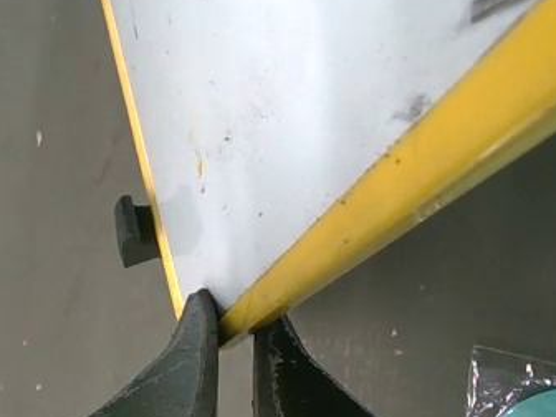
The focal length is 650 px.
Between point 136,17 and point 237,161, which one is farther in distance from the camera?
point 136,17

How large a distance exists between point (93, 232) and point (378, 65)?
20.0 centimetres

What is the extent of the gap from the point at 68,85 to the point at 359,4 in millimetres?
214

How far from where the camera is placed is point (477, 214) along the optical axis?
0.166 m

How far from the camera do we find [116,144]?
249mm

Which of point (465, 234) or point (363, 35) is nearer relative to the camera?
point (363, 35)

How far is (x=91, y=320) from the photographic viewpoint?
25.4cm

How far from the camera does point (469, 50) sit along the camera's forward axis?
0.061m

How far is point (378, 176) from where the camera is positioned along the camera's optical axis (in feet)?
0.253

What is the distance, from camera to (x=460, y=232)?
6.63 inches

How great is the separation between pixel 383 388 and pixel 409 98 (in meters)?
0.126

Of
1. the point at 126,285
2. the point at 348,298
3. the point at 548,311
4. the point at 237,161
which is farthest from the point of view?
the point at 126,285

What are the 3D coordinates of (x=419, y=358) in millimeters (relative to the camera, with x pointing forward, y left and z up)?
(174, -38, -40)

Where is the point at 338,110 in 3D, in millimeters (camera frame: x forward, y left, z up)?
(85, -8, 13)

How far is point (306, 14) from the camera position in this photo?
91mm

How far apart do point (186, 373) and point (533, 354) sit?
96mm

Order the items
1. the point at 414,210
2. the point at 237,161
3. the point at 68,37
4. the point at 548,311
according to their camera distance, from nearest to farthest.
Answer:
the point at 414,210, the point at 237,161, the point at 548,311, the point at 68,37

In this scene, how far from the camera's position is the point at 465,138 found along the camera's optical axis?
62 mm

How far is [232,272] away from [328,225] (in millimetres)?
43

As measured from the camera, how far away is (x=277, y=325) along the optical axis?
12.6 cm

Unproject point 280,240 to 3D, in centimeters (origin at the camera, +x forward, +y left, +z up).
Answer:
(10.5, 0.0, -0.5)

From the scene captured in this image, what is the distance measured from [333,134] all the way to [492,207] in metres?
0.091
